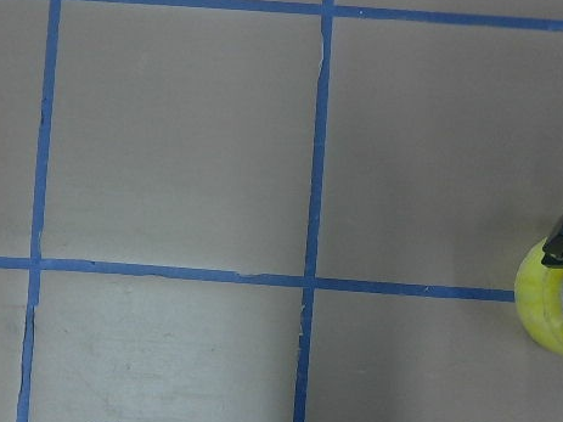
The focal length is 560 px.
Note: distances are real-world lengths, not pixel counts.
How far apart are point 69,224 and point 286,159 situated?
0.637 ft

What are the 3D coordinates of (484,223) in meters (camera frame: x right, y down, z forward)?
(0.173, 0.011, 0.494)

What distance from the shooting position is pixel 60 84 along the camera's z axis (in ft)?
1.571

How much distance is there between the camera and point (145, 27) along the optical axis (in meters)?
0.485

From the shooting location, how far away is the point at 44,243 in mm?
472

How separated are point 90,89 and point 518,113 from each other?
36.8cm

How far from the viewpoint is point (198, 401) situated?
1.548ft

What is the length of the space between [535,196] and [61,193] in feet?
1.336

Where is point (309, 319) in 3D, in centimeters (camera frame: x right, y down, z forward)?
(2.4, 9.3, 48.1)

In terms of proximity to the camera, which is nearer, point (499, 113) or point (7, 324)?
point (7, 324)

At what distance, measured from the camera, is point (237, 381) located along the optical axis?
475mm

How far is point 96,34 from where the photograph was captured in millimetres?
483

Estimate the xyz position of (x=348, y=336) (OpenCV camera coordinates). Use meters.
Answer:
(0.057, 0.107, 0.482)

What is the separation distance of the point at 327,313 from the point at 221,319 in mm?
91

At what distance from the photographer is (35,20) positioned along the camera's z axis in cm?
48.0

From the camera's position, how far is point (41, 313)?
0.468 meters

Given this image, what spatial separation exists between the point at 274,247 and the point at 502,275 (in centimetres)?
19.7

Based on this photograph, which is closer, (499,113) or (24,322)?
(24,322)

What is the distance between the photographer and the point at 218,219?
48.1 cm

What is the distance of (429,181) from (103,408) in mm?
340
